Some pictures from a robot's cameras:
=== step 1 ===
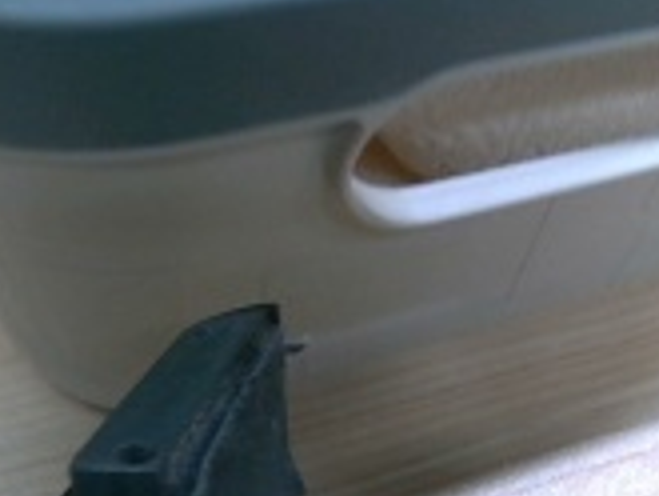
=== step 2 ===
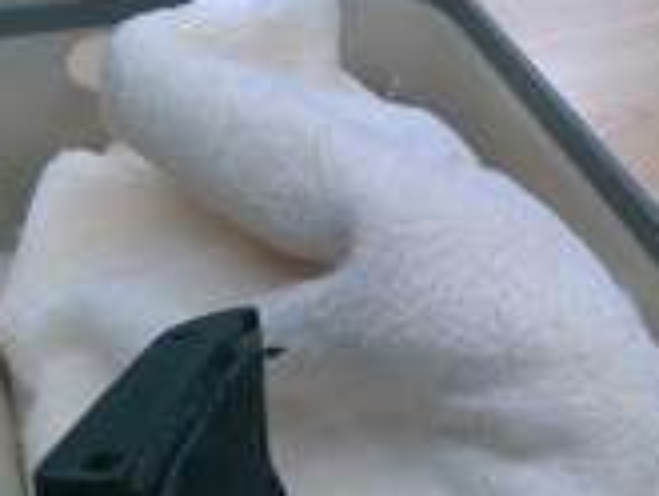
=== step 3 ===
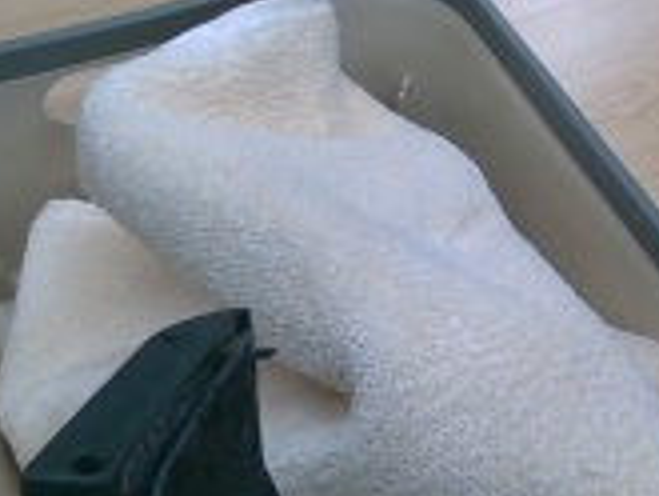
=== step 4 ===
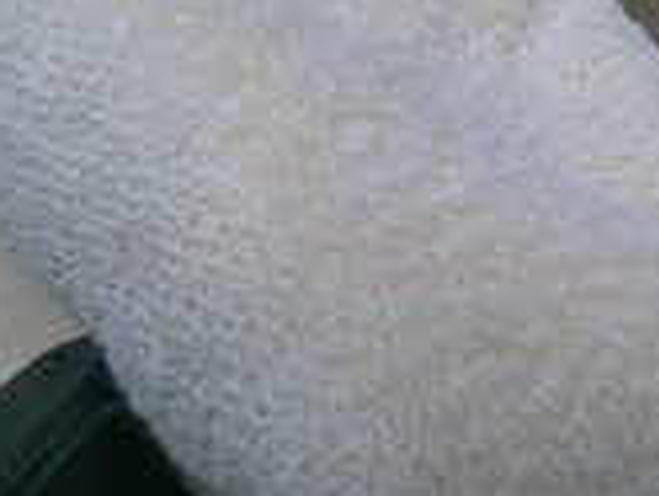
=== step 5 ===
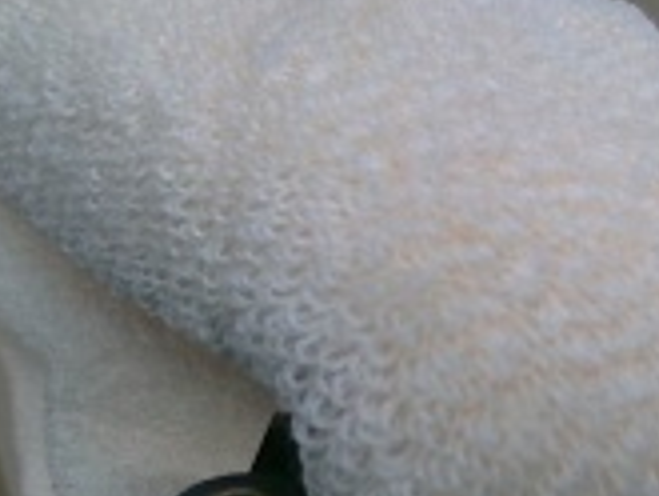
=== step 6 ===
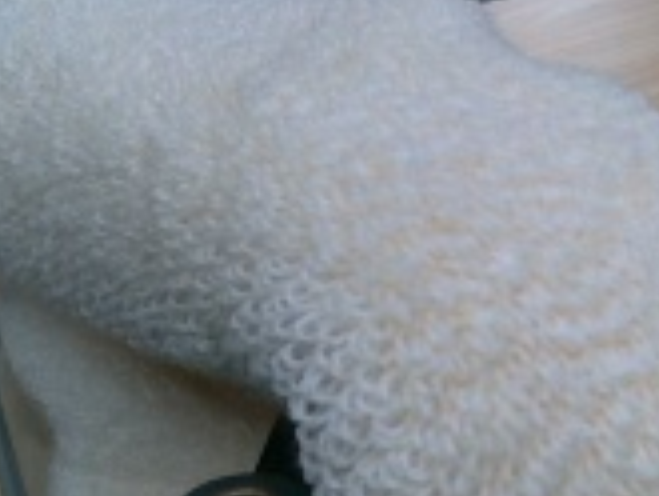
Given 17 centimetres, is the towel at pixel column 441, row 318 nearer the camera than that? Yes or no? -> yes
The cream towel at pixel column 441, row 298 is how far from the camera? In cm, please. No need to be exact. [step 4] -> The depth is 8 centimetres.
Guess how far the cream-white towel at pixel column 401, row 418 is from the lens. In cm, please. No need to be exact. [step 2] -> Looks like 20 centimetres.
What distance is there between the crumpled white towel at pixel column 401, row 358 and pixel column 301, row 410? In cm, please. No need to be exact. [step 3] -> Looks like 3 centimetres.
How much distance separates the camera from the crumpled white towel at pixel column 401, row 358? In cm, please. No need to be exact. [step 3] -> Close to 16 centimetres.
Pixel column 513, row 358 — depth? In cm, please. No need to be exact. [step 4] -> Estimated at 8 centimetres.
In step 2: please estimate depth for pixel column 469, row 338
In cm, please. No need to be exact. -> It's roughly 18 centimetres from the lens.
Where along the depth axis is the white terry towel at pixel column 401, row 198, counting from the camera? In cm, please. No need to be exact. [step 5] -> 8 centimetres, roughly.
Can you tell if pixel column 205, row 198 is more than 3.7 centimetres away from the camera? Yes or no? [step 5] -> yes
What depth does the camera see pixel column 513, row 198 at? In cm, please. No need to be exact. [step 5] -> 8 centimetres, roughly.
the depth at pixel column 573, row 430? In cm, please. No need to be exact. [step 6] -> Maybe 7 centimetres.
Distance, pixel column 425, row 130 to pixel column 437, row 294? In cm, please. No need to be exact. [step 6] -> Roughly 2 centimetres.
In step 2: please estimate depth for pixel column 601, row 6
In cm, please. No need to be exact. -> Estimated at 49 centimetres.
